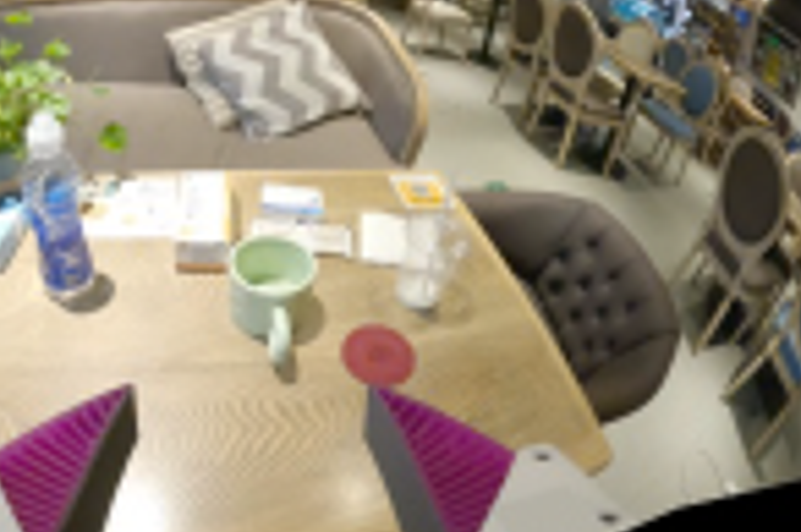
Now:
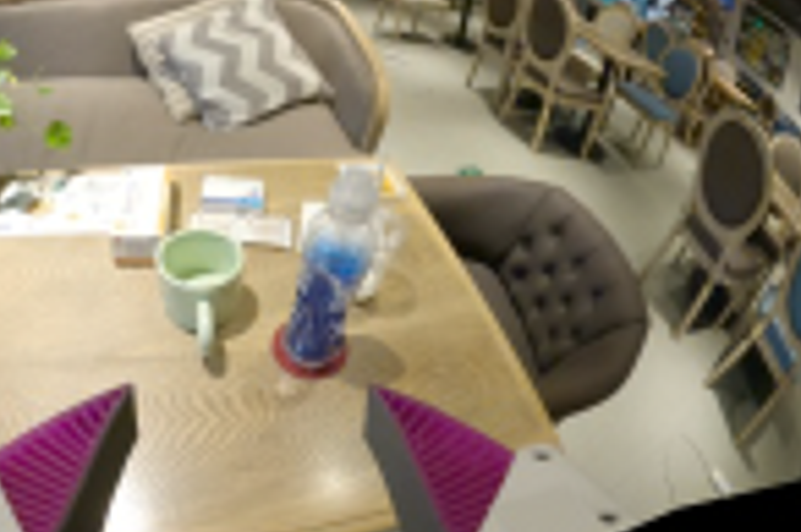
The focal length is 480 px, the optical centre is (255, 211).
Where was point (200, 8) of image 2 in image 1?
[238, 17]
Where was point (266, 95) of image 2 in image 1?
[306, 107]
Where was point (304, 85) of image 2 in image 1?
[343, 96]
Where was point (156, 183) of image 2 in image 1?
[217, 189]
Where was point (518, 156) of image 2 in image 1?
[542, 172]
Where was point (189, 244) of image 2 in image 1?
[260, 249]
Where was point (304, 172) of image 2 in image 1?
[357, 183]
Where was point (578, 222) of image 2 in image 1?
[613, 236]
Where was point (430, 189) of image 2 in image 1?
[475, 202]
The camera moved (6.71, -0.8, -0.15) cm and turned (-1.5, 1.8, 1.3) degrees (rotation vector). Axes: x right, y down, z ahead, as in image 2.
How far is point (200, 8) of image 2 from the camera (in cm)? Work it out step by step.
Same point in image 1: (238, 17)
Lens distortion: too large to triangulate
Depth ≈ 148.2 cm
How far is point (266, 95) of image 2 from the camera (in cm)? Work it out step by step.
Same point in image 1: (306, 107)
Lens distortion: small
Corrected for the turn = (306, 107) rotated by (1.5, -1.8, -1.3) degrees = (289, 93)
Shift in x = 289 − 266 = 23 px
Pixels from centre = 289 − 255 = 34 px
Depth = (focal length × move right − pixels from centre × move ahead) ÷ shift = (480 × 6.71 − 34 × (-0.15)) ÷ 23 = (3220.8 − (-5.1)) ÷ 23 = 3225.9 ÷ 23 = 140.3 cm
